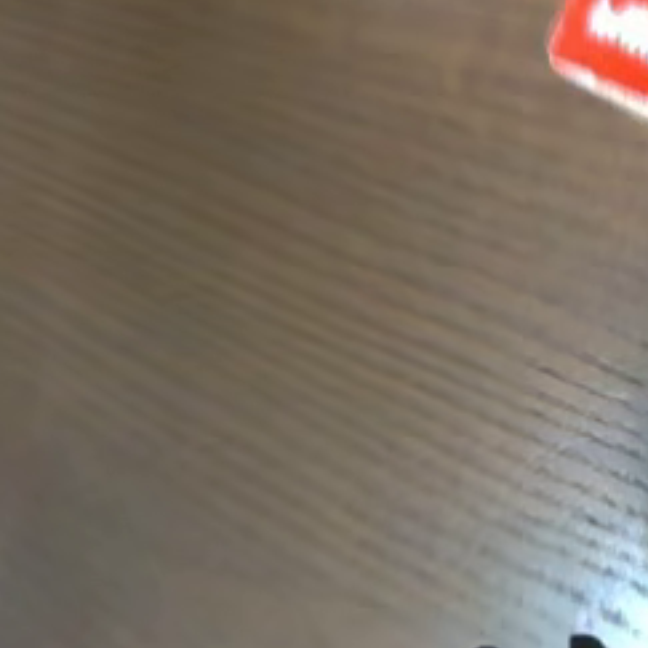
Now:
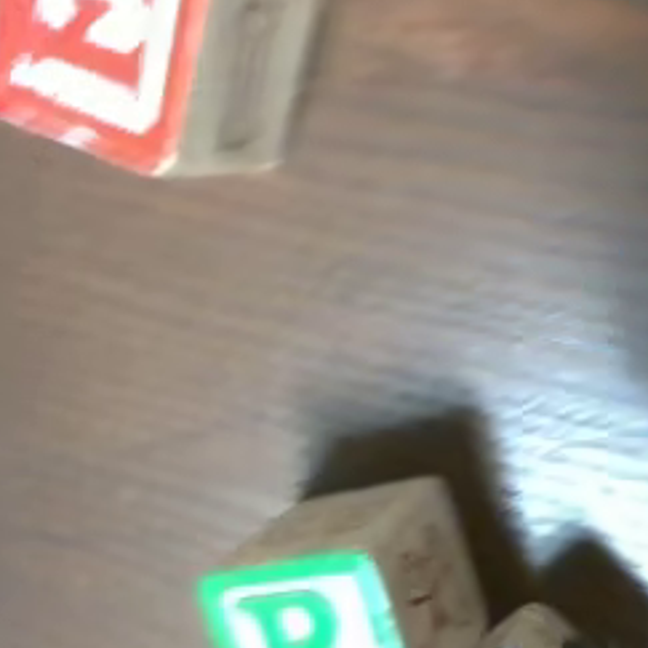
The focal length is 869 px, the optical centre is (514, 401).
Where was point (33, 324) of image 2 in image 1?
[423, 344]
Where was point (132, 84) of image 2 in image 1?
out of view
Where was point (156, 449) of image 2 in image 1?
[540, 524]
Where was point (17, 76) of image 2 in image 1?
[600, 20]
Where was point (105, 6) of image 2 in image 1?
out of view
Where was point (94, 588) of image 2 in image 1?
out of view
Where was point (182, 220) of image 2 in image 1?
out of view
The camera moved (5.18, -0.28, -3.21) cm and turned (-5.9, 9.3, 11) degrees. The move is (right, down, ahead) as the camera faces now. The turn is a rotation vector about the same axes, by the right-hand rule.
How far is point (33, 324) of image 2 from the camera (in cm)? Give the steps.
Same point in image 1: (423, 344)
Lens distortion: small
With the camera's turn undone = (423, 344) rotated by (5.9, -9.3, -11) degrees = (257, 284)
Shift in x = 257 - 33 = 224 px
Pixels from centre = 257 - 514 = -257 px
Depth = (focal length × move right - pixels from centre × move ahead) / shift = (869 × 5.18 - (-257) × (-3.21)) / 224 = (4501.42 - 824.97) / 224 = 3676.45 / 224 = 16.4 cm
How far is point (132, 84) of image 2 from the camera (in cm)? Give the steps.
Same point in image 1: out of view, so can't triangulate
Estimated depth ≈ 10.8 cm
